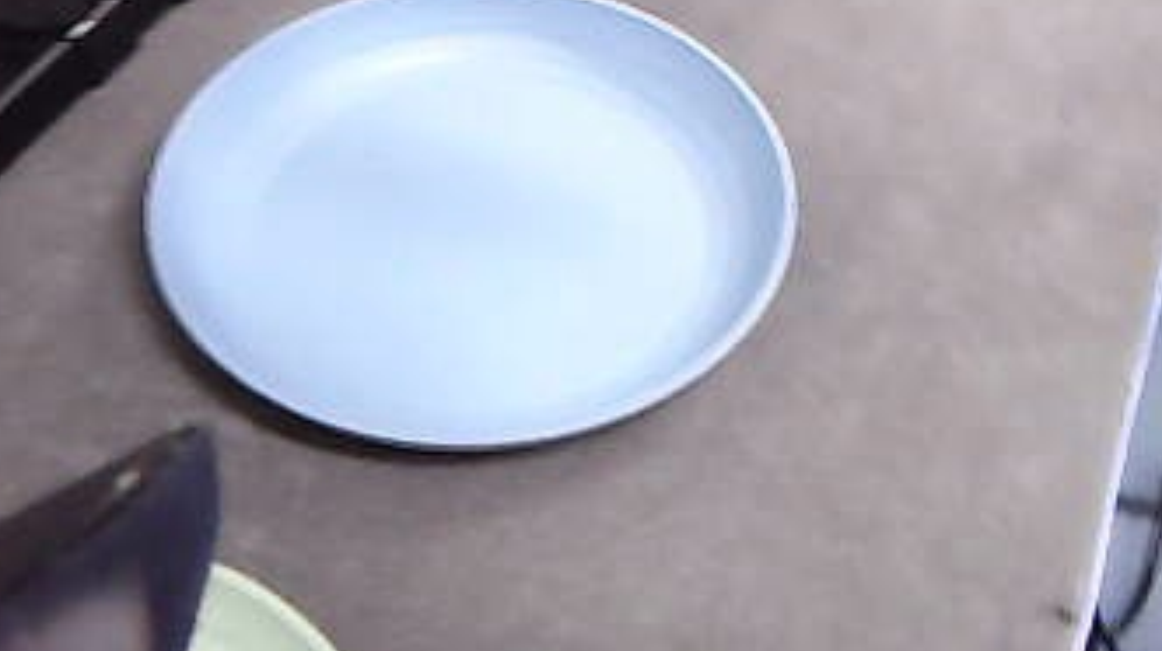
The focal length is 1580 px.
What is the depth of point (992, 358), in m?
0.508
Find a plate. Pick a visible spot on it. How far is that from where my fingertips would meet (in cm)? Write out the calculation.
Where the fingertips would meet: pixel (754, 470), depth ≈ 13.3 cm
Plate: pixel (474, 215), depth ≈ 52.5 cm
Ahead = object depth − fingertip depth = 52.5 − 13.3 = 39.2 cm
Right of the fingertips ≈ -9.3 cm
Down from the fingertips ≈ -0.5 cm
Distance = √(ahead² + right² + down²) = √(39.2² + (-9.3)² + (-0.5)²) = 40.3 cm
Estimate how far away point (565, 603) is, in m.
0.433
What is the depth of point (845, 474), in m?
0.472
